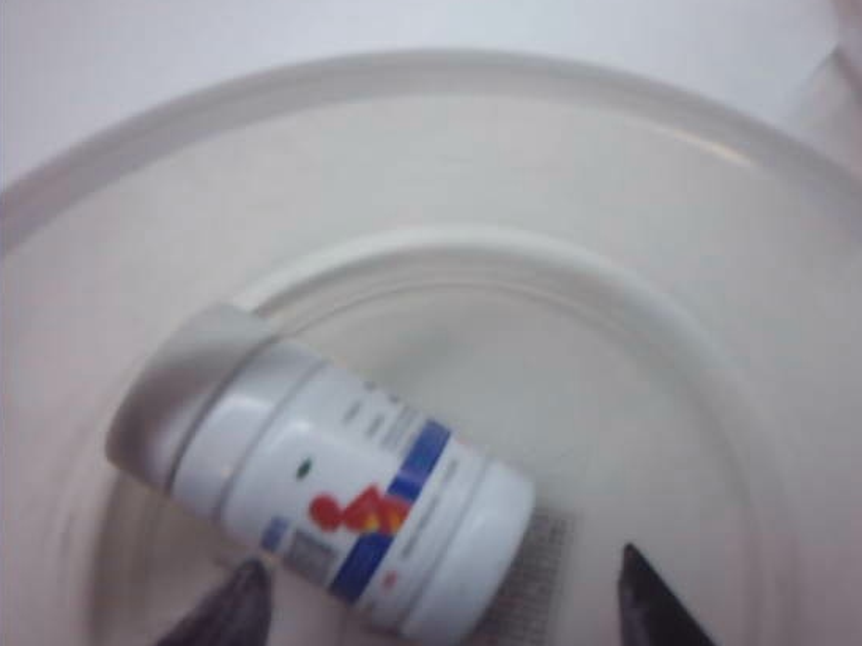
**Is the fingertip distance to the lid at pixel column 177, row 386 shorter than 0.02 meters?**
No.

**Is the fingertip distance to the bottle at pixel column 274, row 443 shorter than 0.066 meters?**
Yes.

